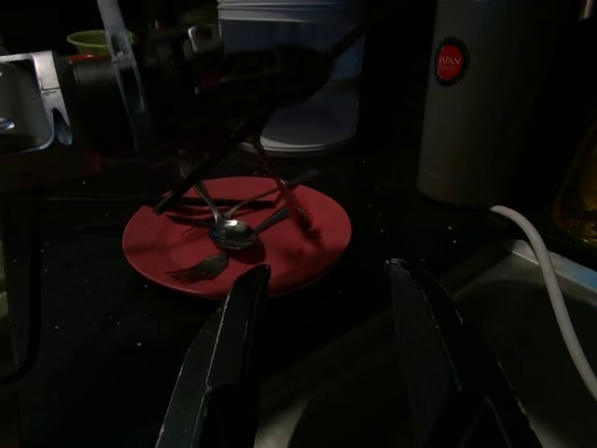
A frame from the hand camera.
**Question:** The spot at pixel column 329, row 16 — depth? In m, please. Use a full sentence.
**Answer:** The spot at pixel column 329, row 16 has a depth from the camera of 0.51m.

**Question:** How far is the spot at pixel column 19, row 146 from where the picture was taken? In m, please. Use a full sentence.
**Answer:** The estimated depth of the spot at pixel column 19, row 146 from the camera is 0.17m.

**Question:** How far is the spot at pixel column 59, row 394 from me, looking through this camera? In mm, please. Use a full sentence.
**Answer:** The spot at pixel column 59, row 394 sits 218mm from the camera.

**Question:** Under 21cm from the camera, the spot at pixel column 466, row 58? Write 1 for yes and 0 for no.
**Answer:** 0

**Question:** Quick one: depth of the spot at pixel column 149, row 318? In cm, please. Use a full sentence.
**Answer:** The camera sees the spot at pixel column 149, row 318 at a depth of 27cm.

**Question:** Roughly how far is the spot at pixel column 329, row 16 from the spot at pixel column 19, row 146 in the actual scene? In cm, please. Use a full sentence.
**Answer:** A string stretched from the spot at pixel column 329, row 16 to the spot at pixel column 19, row 146 would measure 46cm.

